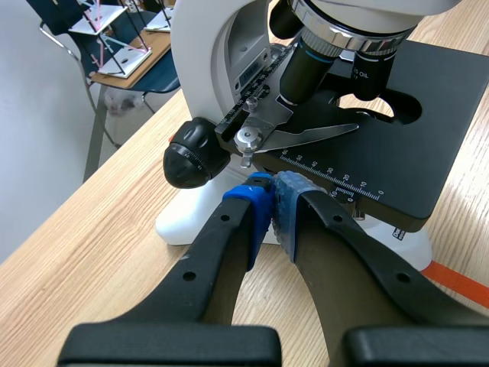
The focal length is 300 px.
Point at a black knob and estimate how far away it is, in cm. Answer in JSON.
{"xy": [194, 158], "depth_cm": 25.4}
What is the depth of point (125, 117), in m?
1.62
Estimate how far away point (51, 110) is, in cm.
124.6
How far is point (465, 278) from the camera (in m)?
0.30
